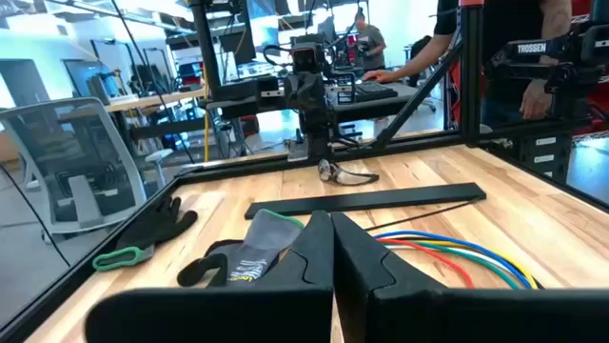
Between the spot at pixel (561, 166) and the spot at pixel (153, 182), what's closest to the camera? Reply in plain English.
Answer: The spot at pixel (561, 166) sits closer.
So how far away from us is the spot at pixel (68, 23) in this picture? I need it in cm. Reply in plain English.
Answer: About 382.6 cm.
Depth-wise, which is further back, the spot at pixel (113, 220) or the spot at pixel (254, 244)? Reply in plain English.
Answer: The spot at pixel (113, 220) is further.
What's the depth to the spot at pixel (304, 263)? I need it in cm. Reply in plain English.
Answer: Somewhere near 6.8 cm.
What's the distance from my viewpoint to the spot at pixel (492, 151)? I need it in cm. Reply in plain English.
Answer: Roughly 68.3 cm.
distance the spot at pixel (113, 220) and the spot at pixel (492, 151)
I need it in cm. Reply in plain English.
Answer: 177.8 cm
